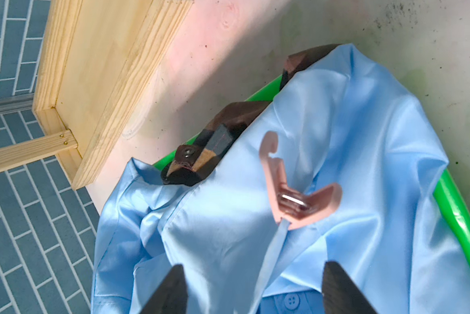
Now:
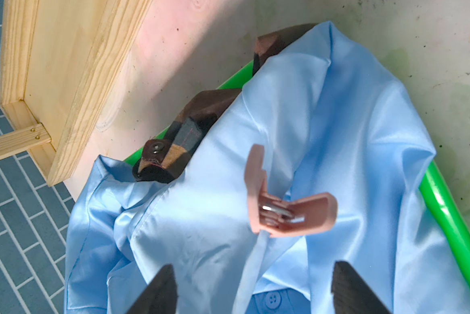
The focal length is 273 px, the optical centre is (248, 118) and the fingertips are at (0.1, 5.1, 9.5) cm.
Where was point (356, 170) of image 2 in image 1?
[374, 175]
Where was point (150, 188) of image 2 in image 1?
[177, 190]
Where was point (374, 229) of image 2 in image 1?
[392, 231]
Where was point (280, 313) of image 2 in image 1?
out of view
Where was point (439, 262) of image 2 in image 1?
[454, 268]
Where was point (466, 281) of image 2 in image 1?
out of view
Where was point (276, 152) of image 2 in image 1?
[300, 155]
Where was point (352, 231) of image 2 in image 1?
[370, 230]
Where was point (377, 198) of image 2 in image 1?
[394, 202]
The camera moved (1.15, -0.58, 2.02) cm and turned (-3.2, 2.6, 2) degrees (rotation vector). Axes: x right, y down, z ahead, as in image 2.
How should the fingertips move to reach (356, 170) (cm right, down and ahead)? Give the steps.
Match in image 1: (374, 175)
Lens distortion: small
With the camera's turn undone = (374, 175) rotated by (3.2, -2.6, -2) degrees = (360, 154)
Parallax in y = 154 - 170 = -16 px
Pixels from centre = 154 - 118 = 36 px
Depth = (focal length · move down - pixels from centre · move ahead) / parallax = (273 · (-0.58) - 36 · 2.02) / (-16) = (-158.34 - 72.72) / (-16) = -231.06 / (-16) = 14.4 cm
Right of the camera ≈ 5.7 cm
Down from the camera ≈ 2.5 cm
Offset = (right, down, depth) - fingertips = (5.7, 2.5, 14.4) - (0.1, 5.1, 9.5) = (5.6, -2.6, 4.9) cm
Would closing now pinch that exact spot? no
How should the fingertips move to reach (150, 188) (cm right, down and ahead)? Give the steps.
Match in image 1: (177, 190)
Lens distortion: small
With the camera's turn undone = (177, 190) rotated by (3.2, -2.6, -2) degrees = (167, 177)
Parallax in x = 167 - 150 = 17 px
Pixels from centre = 167 - 248 = -81 px
Depth = (focal length · move right - pixels from centre · move ahead) / parallax = (273 · 1.15 - (-81) · 2.02) / 17 = (313.95 - (-163.62)) / 17 = 477.57 / 17 = 28.1 cm
Right of the camera ≈ -10.2 cm
Down from the camera ≈ 6.7 cm
Offset = (right, down, depth) - fingertips = (-10.2, 6.7, 28.1) - (0.1, 5.1, 9.5) = (-10.3, 1.6, 18.6) cm
Would closing now pinch that exact spot? no
